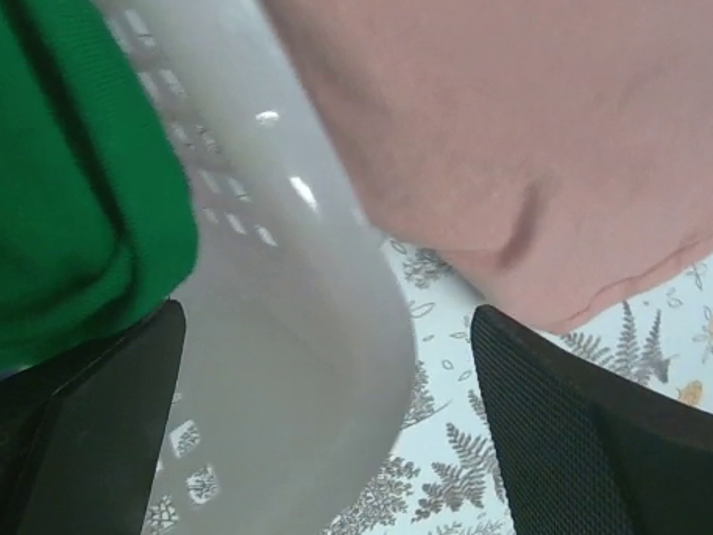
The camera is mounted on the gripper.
Q: Let me know whether the spot at x=621, y=474 is farther from the camera than 3.7cm. Yes or no?
A: yes
Q: What is the depth value of the spot at x=485, y=347 (centimeters)?
A: 13.8
Q: Quick one: the spot at x=379, y=167 or the spot at x=86, y=237, which is farther out from the camera?
A: spot at x=379, y=167
Q: What distance separates the spot at x=49, y=465 from the camera (centimeters)?
A: 8.1
Q: Give me the range from the camera to the spot at x=47, y=337. Report lengths in centimeters.
A: 10.8
Q: What distance is there between the spot at x=379, y=167 and the spot at x=47, y=337 (centimeters)?
A: 13.6
Q: How much distance lies between the spot at x=49, y=465 and the spot at x=86, y=237, point to point (centimeters)?
A: 3.9
Q: need distance the spot at x=485, y=347 to the spot at x=95, y=148
Report lengths in centimeters.
A: 9.0
